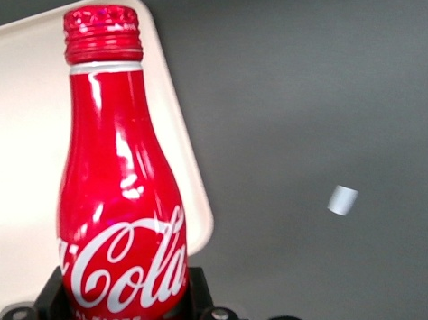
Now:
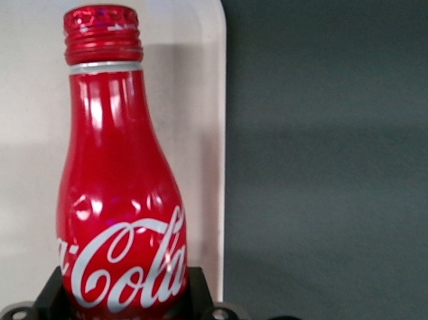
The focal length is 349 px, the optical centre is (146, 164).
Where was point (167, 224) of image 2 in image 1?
moved
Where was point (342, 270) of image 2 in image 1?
[251, 129]
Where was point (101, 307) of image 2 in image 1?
moved
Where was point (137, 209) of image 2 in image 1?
moved
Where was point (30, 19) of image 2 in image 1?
[48, 43]
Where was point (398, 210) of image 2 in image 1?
[269, 88]
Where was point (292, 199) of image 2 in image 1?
[212, 98]
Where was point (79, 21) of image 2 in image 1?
moved
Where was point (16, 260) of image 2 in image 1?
hidden
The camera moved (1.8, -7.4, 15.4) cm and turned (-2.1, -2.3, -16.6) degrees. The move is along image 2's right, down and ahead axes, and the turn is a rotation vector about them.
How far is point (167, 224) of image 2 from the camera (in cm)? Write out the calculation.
In image 1: it moved, so can't triangulate
Depth by eye ≈ 11.0 cm
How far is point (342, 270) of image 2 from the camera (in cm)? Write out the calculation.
In image 1: (251, 129)
Lens distortion: small
Corrected for the turn = (251, 129) rotated by (2.1, 2.3, 16.6) degrees = (274, 150)
Disparity in y = 150 − 270 = -120 px
Pixels from centre = 150 − 164 = -14 px
Depth = (focal length × move down − pixels from centre × move ahead) ÷ disparity = (349 × (-7.4) − (-14) × 15.4) ÷ (-120) = (-2582.6 − (-215.6)) ÷ (-120) = -2367 ÷ (-120) = 19.7 cm
